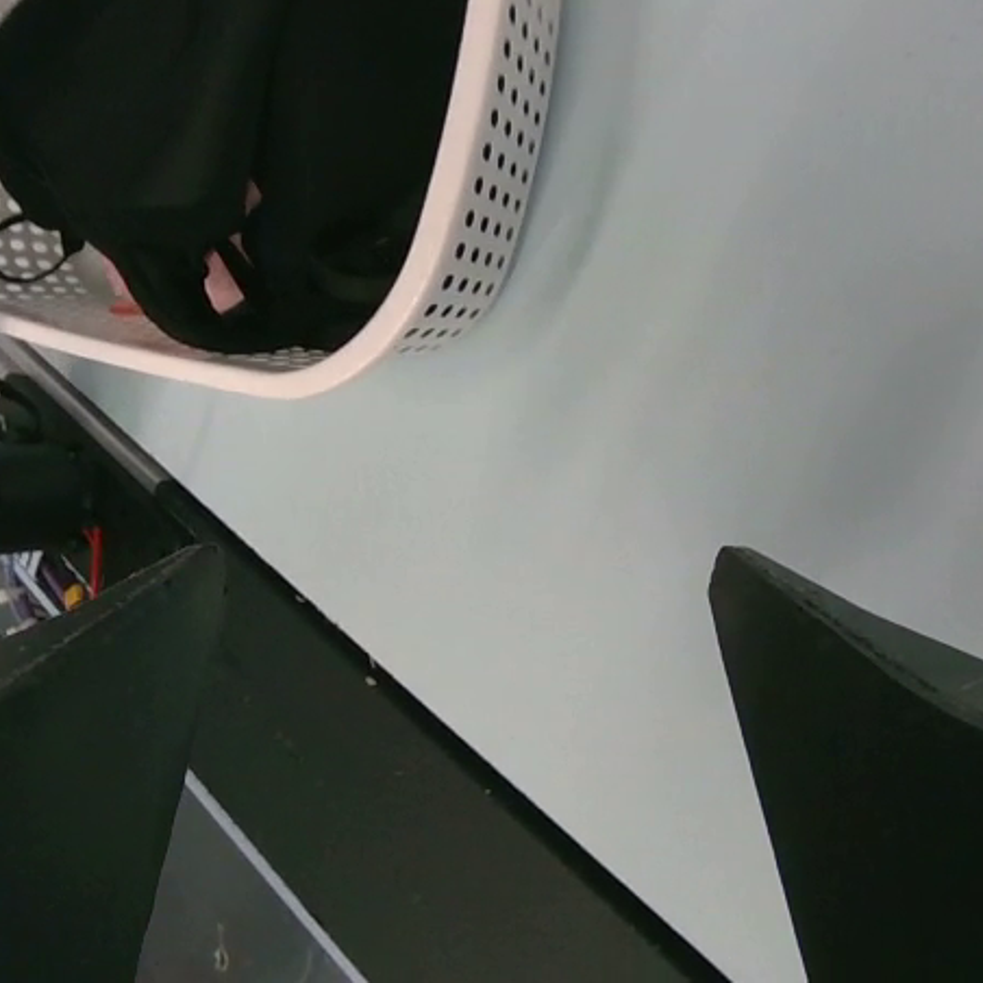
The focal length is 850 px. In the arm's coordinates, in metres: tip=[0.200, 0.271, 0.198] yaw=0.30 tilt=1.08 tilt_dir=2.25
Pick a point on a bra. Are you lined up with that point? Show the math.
Bra: pixel (203, 114)
Going straight down, the gripper lands at: (745, 540)
Offset right in the image ≈ -0.172 m
Offset up in the image ≈ 0.162 m
Image right, in the arm's axes = (cos(yaw), sin(yaw)) = (cos(0.30), sin(0.30)) = (0.955, 0.296)
Image up, in the arm's axes = (-sin(yaw), cos(yaw)) = (-0.296, 0.955)
Move = offset right × image right + offset up × image up = -0.172 × (0.955, 0.296) + 0.162 × (-0.296, 0.955) = (-0.212, 0.104) m
New position = tip + move = (0.200, 0.271) + (-0.212, 0.104) = (-0.012, 0.375) m
Distance to move = √((-0.212)² + 0.104²) = 0.236 m
Lined up (within 0.02 m)? 0.236 ≥ 0.02, so no
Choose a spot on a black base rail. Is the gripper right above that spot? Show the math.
Black base rail: pixel (420, 810)
Going straight down, the gripper lands at: (745, 540)
Offset right in the image ≈ -0.147 m
Offset up in the image ≈ -0.121 m
Image right, in the arm's axes = (cos(yaw), sin(yaw)) = (cos(0.30), sin(0.30)) = (0.955, 0.296)
Image up, in the arm's axes = (-sin(yaw), cos(yaw)) = (-0.296, 0.955)
Move = offset right × image right + offset up × image up = -0.147 × (0.955, 0.296) + (-0.121) × (-0.296, 0.955) = (-0.105, -0.159) m
New position = tip + move = (0.200, 0.271) + (-0.105, -0.159) = (0.095, 0.112) m
Distance to move = √((-0.105)² + (-0.159)²) = 0.191 m
Lined up (within 0.02 m)? 0.191 ≥ 0.02, so no
